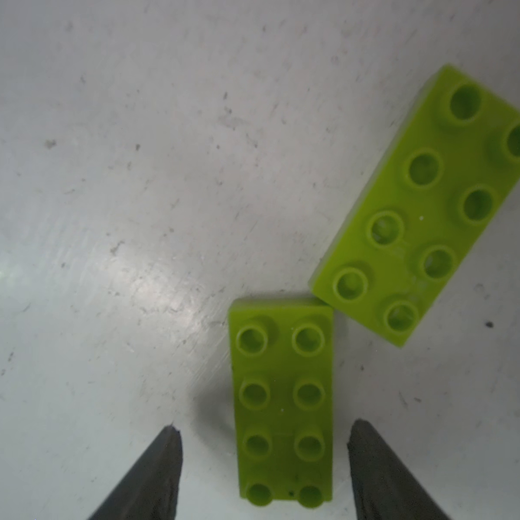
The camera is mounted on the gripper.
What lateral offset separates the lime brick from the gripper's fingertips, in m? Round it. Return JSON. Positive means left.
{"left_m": -0.01}
